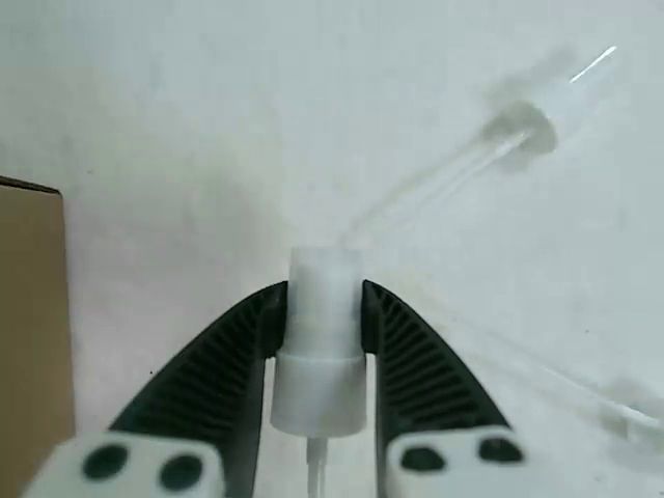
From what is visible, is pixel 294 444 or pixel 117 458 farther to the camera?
pixel 294 444

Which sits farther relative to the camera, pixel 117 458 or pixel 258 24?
pixel 258 24

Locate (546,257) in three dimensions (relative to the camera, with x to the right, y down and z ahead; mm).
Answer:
(85, 3, 194)

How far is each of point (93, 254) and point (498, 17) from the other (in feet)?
0.617

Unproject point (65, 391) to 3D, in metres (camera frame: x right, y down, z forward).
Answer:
(-0.101, 0.052, 0.173)

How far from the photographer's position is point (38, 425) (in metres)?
0.155

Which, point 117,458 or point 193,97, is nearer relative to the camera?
point 117,458

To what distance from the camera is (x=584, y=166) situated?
0.644ft

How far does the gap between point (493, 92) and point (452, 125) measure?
0.072ft

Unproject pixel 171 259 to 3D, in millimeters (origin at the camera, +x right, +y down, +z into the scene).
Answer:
(-65, 4, 181)

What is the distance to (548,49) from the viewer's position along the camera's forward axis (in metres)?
0.197

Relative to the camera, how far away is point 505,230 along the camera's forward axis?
193mm

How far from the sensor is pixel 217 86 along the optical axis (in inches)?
7.27

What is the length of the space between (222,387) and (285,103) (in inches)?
4.91

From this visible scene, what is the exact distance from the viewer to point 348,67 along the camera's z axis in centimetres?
18.9

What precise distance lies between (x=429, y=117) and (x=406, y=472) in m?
0.151

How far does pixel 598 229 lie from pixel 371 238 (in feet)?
0.313

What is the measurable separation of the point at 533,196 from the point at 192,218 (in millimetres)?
138

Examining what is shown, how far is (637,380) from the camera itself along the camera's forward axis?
19.6 cm

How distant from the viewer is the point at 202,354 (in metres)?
0.104

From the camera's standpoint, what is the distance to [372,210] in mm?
188
